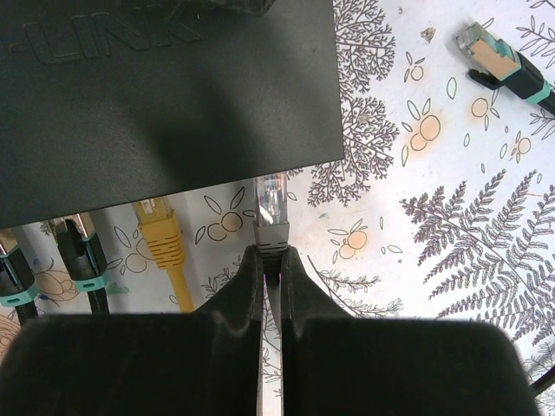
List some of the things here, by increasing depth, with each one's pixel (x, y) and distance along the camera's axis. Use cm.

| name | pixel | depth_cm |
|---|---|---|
| black ethernet cable | [80, 247] | 12.2 |
| yellow ethernet cable | [159, 225] | 12.6 |
| black ethernet cable | [18, 288] | 12.6 |
| black ethernet cable | [502, 65] | 13.3 |

